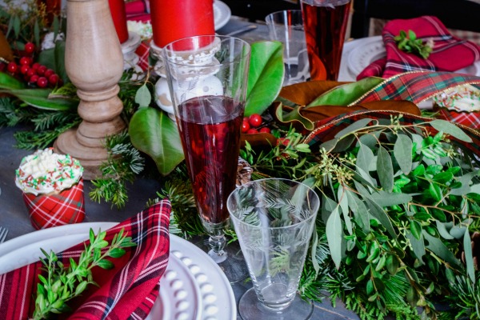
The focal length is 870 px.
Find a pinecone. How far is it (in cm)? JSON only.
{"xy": [243, 171], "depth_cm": 81.6}
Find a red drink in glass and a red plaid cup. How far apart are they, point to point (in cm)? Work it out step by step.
Red drink in glass: at (210, 150), depth ≈ 74.0 cm
Red plaid cup: at (56, 207), depth ≈ 81.8 cm
Offset in the image plane ≈ 15.7 cm
Depth offset = 81.8 − 74.0 = 7.8 cm
Total distance = √(offset in the image plane² + depth offset²) = √(15.7² + 7.8²) = 17.5 cm
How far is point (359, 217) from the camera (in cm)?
71.6
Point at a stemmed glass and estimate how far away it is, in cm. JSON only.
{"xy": [210, 126], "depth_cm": 73.4}
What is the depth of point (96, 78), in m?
0.889
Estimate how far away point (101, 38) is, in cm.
87.5
